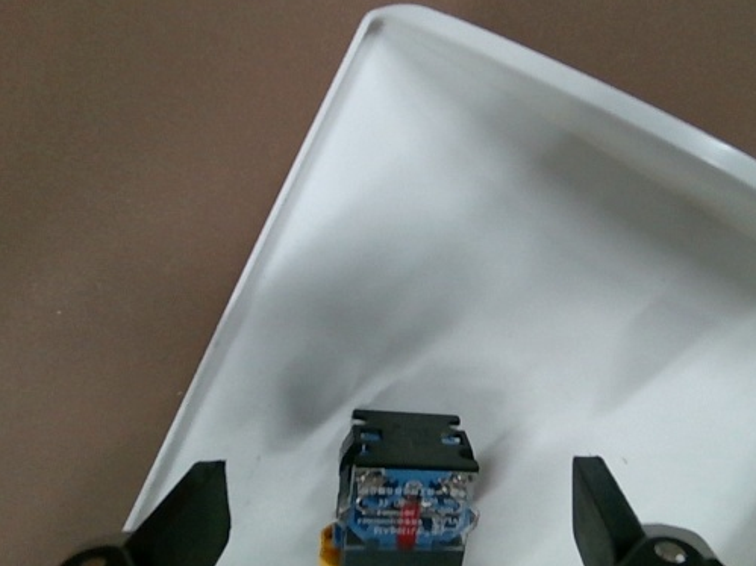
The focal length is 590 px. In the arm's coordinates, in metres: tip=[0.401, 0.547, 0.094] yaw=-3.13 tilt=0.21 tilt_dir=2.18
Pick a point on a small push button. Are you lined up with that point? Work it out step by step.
Small push button: pixel (406, 494)
Where the gripper would land: (400, 468)
Gap right in the image ≈ 0.001 m
Gap up in the image ≈ -0.001 m
Image right, in the arm's axes = (cos(yaw), sin(yaw)) = (cos(-3.13), sin(-3.13)) = (-1.000, -0.012)
Image up, in the arm's axes = (-sin(yaw), cos(yaw)) = (0.012, -1.000)
Move = gap right × image right + gap up × image up = 0.001 × (-1.000, -0.012) + (-0.001) × (0.012, -1.000) = (-0.001, 0.001) m
Goal = tip + move = (0.401, 0.547) + (-0.001, 0.001) = (0.400, 0.548) m
Length of the move = √((-0.001)² + 0.001²) = 0.001 m
Lined up (within 0.02 m)? 0.001 < 0.02, so yes
